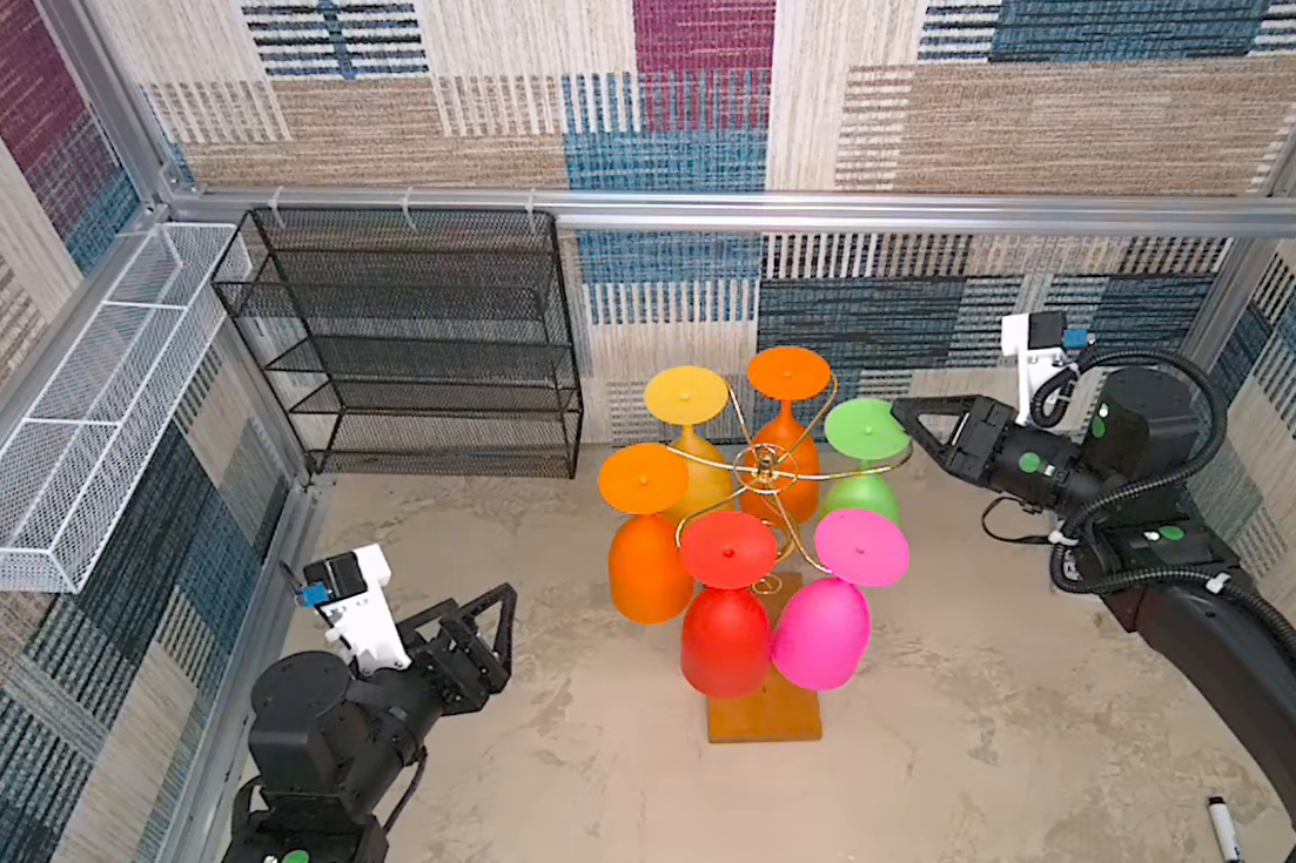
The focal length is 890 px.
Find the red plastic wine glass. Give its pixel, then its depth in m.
(726, 640), 0.758 m
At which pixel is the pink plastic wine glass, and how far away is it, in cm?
(820, 646), 78.4 cm
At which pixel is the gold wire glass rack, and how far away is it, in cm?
(767, 714), 96.1 cm
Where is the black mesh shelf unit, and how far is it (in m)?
(390, 342), 1.126 m
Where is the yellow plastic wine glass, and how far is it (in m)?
(687, 396), 0.806 m
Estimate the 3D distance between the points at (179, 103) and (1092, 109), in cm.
92.1
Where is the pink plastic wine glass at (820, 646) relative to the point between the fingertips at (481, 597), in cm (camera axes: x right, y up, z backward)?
28.5, -4.7, -5.8
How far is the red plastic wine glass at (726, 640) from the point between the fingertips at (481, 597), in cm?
20.7
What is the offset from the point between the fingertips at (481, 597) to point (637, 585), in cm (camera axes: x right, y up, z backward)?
12.2, 0.5, -7.8
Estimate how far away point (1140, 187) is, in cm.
98.9
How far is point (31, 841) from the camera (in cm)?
75.9
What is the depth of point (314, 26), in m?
0.831
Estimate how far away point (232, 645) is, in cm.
109.5
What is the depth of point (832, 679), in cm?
79.9
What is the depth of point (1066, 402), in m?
0.704
